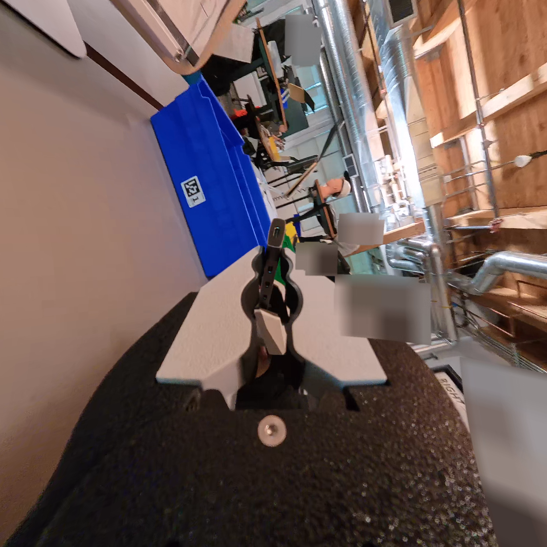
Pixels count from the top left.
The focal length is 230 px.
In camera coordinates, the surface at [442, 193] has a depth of 328.7 cm.
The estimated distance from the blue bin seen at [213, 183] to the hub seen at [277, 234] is 26.2 cm.
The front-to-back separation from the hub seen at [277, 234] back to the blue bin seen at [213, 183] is 21.8 cm.
